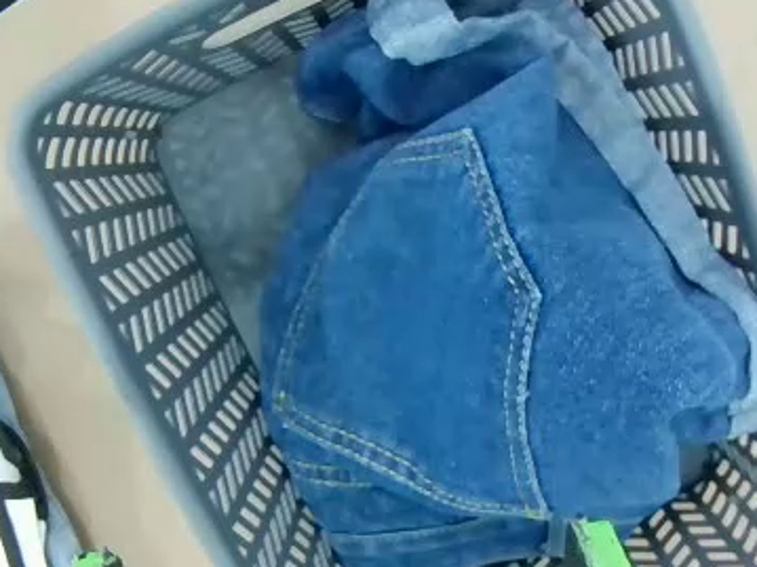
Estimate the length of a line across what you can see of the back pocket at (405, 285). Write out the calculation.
True size ≈ 13.2 cm
Edges: (404, 142), (408, 490)
Size in pixels = √((408 - 404)² + (490 - 142)²) = 348 px
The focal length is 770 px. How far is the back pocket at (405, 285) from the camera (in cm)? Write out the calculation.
Distance = focal length · true size / size in pixels = 770 · 13.2 / 348 = 29.2 cm
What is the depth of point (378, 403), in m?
0.295
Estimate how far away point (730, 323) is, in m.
0.232
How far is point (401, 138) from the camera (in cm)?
28.0
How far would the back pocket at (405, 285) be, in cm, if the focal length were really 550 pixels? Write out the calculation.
Distance = focal length · true size / size in pixels = 550 · 13.2 / 348 = 20.9 cm
